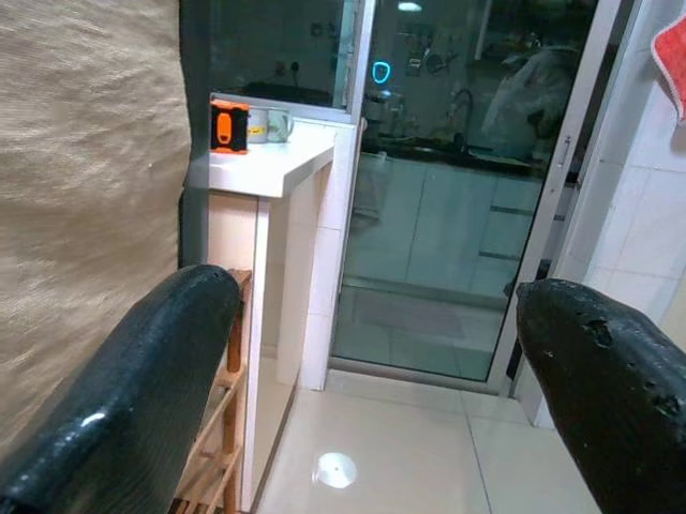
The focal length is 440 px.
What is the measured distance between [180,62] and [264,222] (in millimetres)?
311

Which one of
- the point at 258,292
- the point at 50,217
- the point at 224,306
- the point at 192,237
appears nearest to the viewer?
the point at 224,306

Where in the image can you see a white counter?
[269,162]

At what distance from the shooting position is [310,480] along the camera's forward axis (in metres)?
1.026

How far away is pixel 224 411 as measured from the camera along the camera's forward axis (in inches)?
28.86

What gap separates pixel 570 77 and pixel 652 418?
50.54 inches

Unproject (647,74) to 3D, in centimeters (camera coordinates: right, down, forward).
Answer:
(72.7, -42.6, 102.5)

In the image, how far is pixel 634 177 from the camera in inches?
42.44

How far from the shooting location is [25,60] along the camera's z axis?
0.789ft

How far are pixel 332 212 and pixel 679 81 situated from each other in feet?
2.927

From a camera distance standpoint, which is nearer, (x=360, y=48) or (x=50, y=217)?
(x=50, y=217)

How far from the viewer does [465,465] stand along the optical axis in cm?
112.9

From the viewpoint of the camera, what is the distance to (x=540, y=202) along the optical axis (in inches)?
48.10

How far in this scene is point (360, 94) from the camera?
107.6 centimetres

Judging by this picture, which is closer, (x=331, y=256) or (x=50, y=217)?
(x=50, y=217)

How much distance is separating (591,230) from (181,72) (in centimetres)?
110.5

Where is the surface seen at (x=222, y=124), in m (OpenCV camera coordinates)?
(-0.199, -0.218, 0.732)

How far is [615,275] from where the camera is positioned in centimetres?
113.7
